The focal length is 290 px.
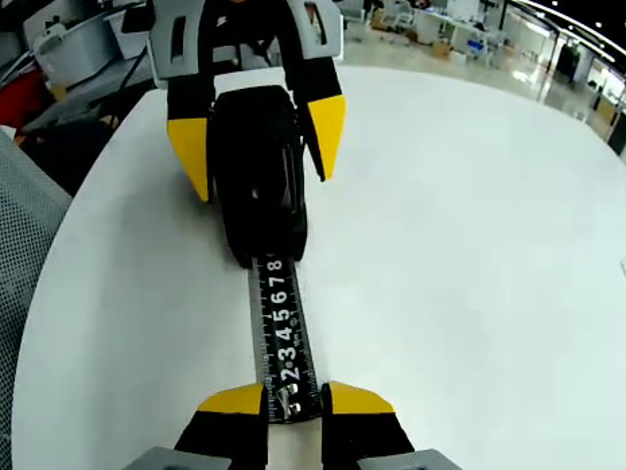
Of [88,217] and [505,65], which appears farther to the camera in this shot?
[505,65]

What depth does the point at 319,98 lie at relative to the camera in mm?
140

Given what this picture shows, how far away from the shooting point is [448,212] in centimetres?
20.5

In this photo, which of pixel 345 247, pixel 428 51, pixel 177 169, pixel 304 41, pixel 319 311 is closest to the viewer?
pixel 304 41

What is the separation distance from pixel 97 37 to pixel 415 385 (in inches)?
56.13

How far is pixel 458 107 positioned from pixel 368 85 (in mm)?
135

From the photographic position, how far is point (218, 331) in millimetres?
142

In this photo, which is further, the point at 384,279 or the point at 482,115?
the point at 482,115

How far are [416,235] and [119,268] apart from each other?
20.8cm

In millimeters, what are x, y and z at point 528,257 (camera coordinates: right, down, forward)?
(174, 17, 181)

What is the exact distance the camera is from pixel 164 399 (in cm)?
11.5

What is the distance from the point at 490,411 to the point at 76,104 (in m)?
1.283

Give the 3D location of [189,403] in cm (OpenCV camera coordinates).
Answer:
(-6.1, 8.5, 11.5)

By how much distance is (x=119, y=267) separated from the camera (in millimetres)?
163

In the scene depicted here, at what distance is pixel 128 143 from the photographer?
0.896ft

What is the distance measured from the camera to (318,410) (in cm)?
10.4

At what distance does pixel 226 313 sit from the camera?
14.9cm
